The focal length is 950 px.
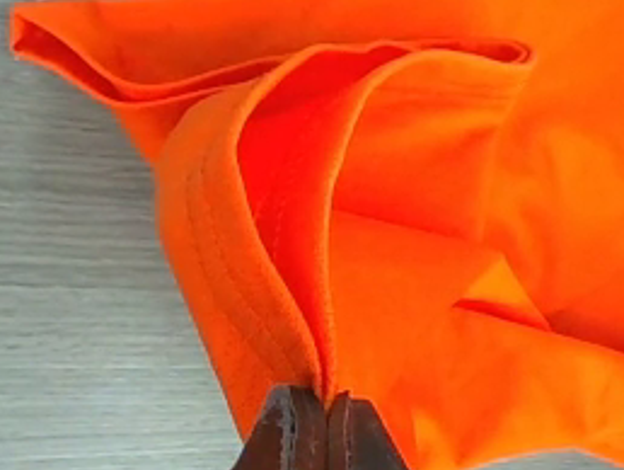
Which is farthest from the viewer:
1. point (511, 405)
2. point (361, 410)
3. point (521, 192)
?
point (521, 192)

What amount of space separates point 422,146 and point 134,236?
99 millimetres

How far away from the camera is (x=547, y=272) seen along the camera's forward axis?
1.158 ft

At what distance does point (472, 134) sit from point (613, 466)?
0.504 ft

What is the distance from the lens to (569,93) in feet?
1.135

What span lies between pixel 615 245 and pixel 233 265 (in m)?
0.234

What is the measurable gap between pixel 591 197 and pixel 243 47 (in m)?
0.142

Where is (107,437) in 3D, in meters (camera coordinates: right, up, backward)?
(-0.067, -0.067, -0.312)

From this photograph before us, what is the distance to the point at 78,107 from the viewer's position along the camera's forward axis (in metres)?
0.298

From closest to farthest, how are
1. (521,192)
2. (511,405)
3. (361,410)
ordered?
(361,410)
(511,405)
(521,192)

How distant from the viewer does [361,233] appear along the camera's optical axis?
1.017ft

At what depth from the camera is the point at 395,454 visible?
0.108m

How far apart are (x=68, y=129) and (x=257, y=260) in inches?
6.27

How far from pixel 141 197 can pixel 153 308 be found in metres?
0.037

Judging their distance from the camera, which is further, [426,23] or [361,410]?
[426,23]

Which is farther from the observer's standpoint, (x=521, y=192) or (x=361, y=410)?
(x=521, y=192)

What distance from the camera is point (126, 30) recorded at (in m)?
0.293

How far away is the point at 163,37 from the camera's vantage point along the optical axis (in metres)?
0.297

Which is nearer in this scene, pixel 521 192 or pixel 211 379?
pixel 211 379

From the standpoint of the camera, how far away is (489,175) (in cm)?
33.5

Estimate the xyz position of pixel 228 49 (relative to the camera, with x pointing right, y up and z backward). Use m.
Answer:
(-0.026, 0.058, -0.304)

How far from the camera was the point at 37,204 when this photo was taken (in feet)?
0.975

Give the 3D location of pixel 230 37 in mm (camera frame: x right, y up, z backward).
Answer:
(-25, 62, -303)
